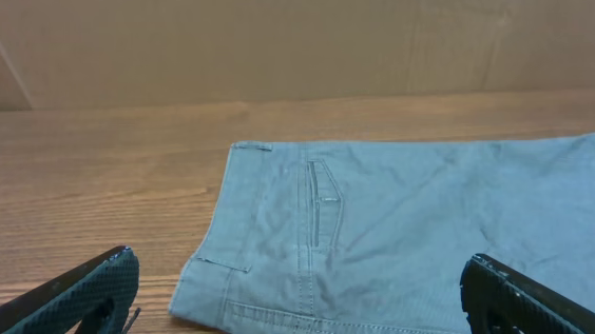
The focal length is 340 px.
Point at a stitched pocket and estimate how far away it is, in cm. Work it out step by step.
Position in the image: (326, 202)
Edges: (309, 204), (342, 203)
Span in pixels = sqrt((342 - 309)^2 + (204 - 203)^2) = 33 px
True span ≈ 3.2 cm
Distance from the camera = focal length * true span / span in pixels = 340 * 3.2 / 33 = 33.0 cm
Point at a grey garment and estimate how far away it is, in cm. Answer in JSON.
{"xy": [354, 222], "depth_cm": 30.9}
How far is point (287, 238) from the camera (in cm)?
29.6
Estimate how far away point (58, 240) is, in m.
0.33
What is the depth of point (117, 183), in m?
0.41
